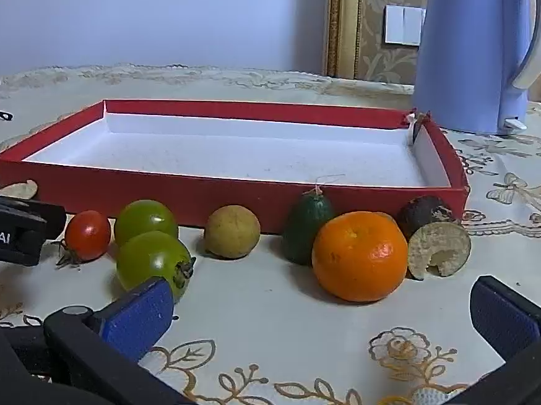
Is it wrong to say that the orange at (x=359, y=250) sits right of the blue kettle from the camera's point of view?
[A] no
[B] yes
[B] yes
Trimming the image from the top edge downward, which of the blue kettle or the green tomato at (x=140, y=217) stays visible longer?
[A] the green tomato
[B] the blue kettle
[A] the green tomato
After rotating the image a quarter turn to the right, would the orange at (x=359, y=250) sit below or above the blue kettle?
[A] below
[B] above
[B] above
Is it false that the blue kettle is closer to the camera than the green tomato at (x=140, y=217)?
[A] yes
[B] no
[A] yes
